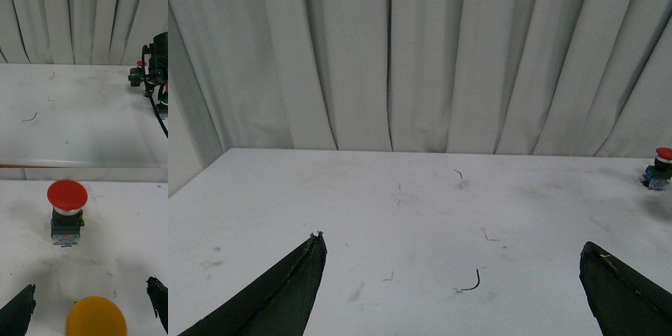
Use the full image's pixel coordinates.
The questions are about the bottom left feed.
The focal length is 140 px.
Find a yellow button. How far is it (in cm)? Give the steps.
Pixel: (96, 316)
Endpoints: (67, 315), (123, 315)
Size in the image = 123 − 67 = 56 px
Real size ≈ 3.5 cm
Distance from the camera = focal length × real size / size in the image = 140 × 3.5 / 56 = 8.8 cm
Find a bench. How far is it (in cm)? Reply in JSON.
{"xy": [4, 238], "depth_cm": 18.8}
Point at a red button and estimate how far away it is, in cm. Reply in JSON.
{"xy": [67, 209], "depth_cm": 12.9}
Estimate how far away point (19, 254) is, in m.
0.18
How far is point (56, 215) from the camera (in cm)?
14.6
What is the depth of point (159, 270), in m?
0.19
